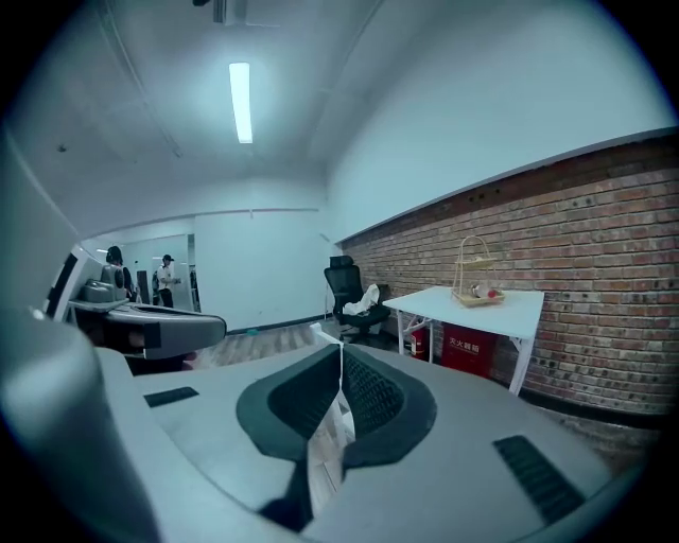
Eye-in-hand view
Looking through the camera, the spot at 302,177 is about 9 feet away.
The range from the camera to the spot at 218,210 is 8 feet.
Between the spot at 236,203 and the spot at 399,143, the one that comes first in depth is the spot at 399,143.
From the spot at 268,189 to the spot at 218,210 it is 3 feet.
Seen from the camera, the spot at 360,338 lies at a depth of 6 feet.
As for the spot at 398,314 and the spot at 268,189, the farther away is the spot at 268,189.
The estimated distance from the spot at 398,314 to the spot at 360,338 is 3 feet.
